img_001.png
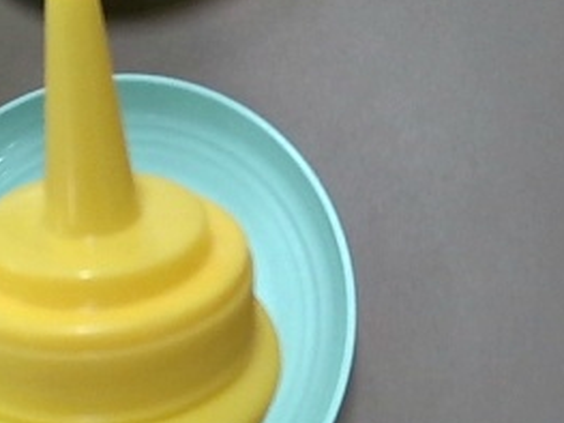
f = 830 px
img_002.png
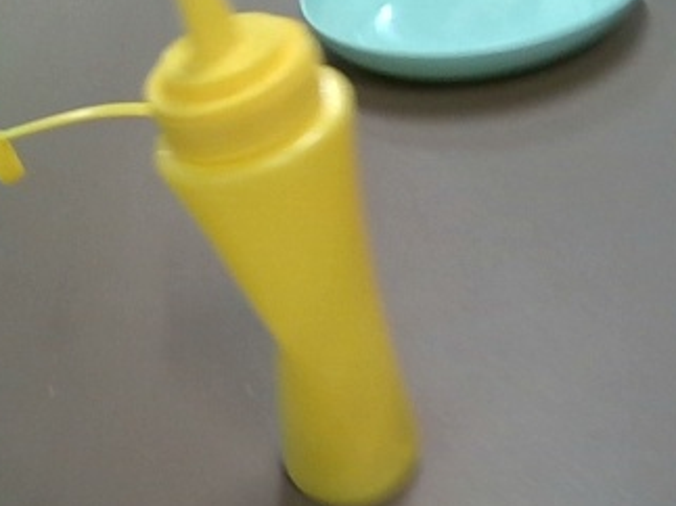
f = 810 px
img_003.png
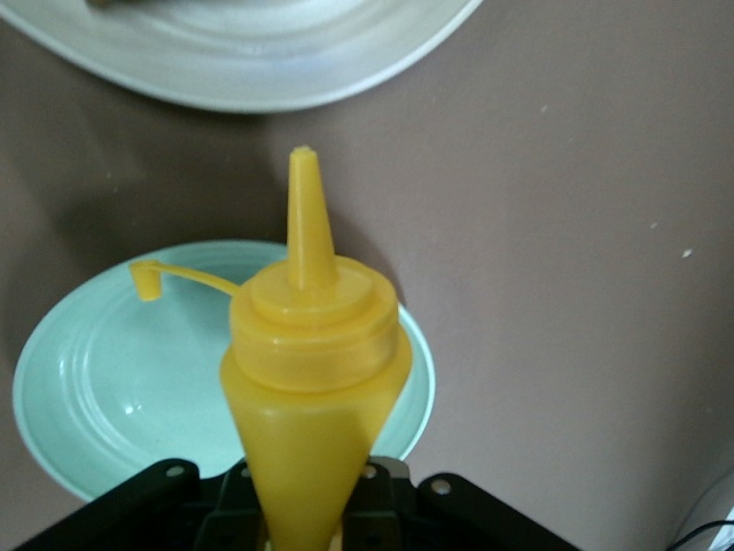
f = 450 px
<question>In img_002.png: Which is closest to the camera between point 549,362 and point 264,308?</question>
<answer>Point 264,308</answer>
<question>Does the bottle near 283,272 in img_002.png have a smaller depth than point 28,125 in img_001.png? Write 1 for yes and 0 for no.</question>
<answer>1</answer>
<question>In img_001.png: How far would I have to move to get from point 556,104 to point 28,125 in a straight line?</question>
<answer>0.218 m</answer>
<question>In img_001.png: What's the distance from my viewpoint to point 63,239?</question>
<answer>0.092 m</answer>
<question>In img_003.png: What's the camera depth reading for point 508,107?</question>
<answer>0.198 m</answer>
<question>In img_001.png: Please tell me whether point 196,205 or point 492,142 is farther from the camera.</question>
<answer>Point 492,142</answer>
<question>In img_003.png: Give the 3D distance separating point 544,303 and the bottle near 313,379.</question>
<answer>0.206 m</answer>
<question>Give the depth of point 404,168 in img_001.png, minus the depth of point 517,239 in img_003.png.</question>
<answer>0.108 m</answer>
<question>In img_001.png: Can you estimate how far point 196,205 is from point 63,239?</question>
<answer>0.017 m</answer>
